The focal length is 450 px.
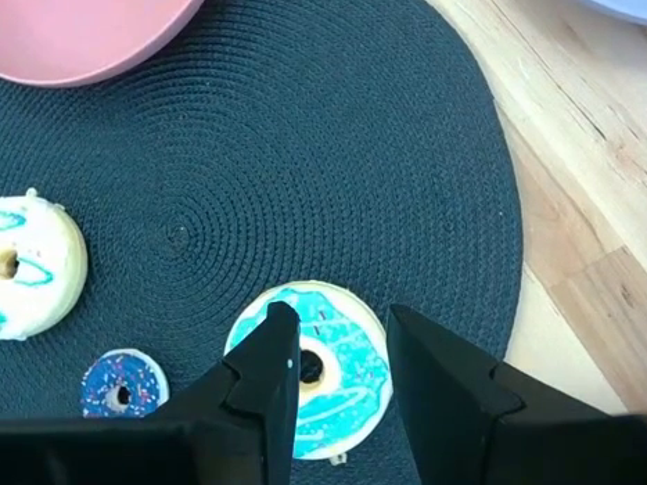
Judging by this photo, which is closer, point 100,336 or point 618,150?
point 618,150

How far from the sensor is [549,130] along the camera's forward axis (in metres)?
0.24

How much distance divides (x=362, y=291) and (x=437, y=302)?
3.8 centimetres

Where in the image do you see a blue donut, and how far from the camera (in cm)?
(333, 394), 20.7 cm

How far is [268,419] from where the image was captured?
6.1cm

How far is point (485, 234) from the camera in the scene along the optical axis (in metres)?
0.23

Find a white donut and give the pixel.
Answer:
(2, 262)

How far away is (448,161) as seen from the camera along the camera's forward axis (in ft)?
0.79

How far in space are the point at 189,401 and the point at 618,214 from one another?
0.771 feet

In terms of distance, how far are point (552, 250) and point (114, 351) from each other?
236 mm

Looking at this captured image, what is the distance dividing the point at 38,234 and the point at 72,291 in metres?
0.04

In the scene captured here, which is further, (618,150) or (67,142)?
(67,142)

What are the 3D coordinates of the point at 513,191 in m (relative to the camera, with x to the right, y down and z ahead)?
(0.096, -0.026, 0.233)

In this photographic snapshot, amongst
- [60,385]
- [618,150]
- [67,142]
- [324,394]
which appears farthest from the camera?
[67,142]

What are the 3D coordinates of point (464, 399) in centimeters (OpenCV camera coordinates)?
(2.1, 2.3, 6.7)

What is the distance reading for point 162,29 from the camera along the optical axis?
23.4 cm

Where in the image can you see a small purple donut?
[119, 384]

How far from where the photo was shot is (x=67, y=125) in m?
0.28

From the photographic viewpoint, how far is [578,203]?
0.755 ft

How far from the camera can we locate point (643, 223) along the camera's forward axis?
8.85 inches
